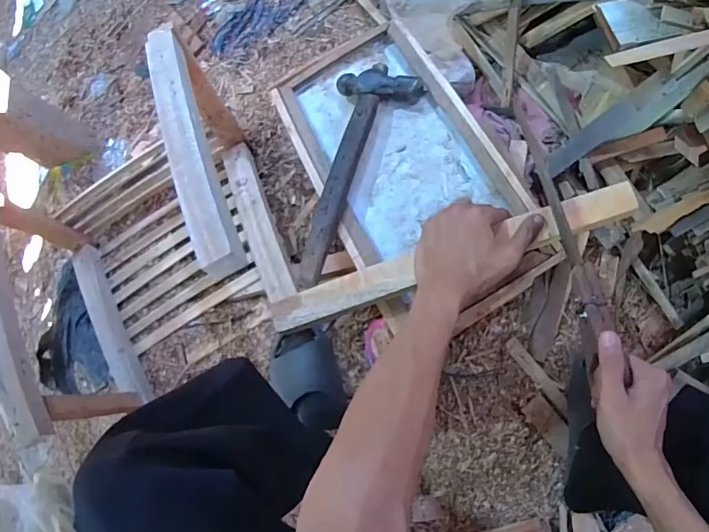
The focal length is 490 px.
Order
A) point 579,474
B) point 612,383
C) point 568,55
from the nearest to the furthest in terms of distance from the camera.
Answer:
point 612,383
point 579,474
point 568,55

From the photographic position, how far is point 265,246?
75.1 centimetres

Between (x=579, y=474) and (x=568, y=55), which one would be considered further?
(x=568, y=55)

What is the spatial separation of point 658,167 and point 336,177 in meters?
0.54

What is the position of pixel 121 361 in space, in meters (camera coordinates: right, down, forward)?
(-0.412, 0.154, 0.762)

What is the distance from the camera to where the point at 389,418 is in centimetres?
29.0

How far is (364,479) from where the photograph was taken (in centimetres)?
25.1

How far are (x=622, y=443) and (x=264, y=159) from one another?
71.6 centimetres

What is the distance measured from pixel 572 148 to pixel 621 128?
10.1 cm

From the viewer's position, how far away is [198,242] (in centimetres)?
46.2

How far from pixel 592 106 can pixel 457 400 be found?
1.789ft

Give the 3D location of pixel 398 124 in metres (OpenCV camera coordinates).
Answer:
(0.048, -0.170, 0.574)

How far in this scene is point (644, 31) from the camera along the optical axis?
1.919 feet

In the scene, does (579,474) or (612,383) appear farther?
(579,474)

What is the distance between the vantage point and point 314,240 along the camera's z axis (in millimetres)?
527

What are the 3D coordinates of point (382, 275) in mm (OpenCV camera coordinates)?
(29, 9, 495)

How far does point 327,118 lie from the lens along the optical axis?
602 millimetres

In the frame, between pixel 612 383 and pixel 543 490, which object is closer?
pixel 612 383

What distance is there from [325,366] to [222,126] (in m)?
0.41

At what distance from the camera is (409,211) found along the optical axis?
545mm

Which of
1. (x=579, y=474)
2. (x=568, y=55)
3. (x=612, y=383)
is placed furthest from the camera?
(x=568, y=55)

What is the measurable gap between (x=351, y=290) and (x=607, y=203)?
277mm

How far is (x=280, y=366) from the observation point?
74.0 cm
